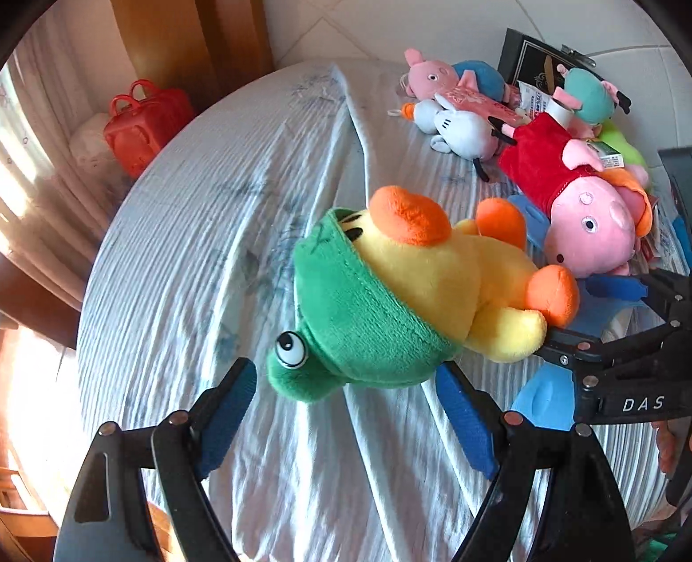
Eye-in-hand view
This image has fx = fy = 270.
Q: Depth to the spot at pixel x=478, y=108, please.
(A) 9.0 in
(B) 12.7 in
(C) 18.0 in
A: B
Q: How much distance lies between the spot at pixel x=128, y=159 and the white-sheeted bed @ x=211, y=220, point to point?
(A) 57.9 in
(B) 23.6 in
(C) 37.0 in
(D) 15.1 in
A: B
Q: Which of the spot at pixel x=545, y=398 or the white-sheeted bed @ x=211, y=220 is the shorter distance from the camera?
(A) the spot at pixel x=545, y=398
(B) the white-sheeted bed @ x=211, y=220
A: A
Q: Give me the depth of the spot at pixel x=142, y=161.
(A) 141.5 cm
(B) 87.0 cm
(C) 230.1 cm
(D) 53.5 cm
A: D
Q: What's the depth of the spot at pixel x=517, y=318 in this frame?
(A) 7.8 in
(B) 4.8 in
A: B
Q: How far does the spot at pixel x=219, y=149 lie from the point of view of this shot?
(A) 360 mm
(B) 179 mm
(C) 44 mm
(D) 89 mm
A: A
